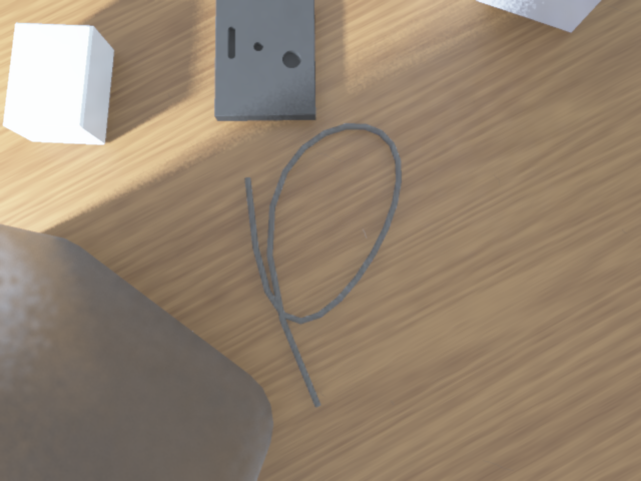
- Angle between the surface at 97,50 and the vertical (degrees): 0
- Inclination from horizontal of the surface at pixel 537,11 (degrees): 90
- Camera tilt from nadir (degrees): 6
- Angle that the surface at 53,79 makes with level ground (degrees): 0
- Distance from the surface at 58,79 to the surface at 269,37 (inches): 5
